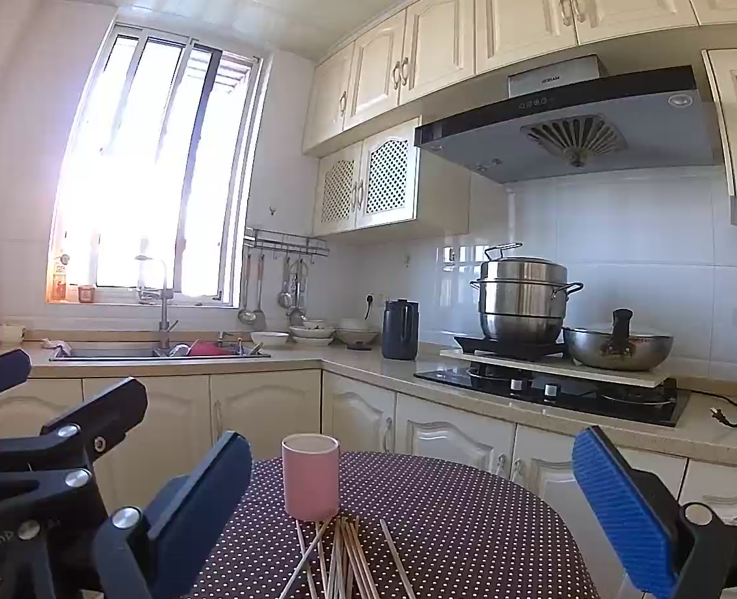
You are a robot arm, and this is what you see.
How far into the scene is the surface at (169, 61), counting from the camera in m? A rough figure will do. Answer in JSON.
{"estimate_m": 1.5}
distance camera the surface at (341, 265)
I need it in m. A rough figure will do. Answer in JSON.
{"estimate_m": 2.1}
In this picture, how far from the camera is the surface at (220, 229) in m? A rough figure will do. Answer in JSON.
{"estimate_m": 1.7}
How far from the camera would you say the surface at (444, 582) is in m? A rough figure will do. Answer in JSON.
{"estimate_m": 0.4}
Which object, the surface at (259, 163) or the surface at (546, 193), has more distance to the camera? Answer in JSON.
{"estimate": "surface at (259, 163)"}
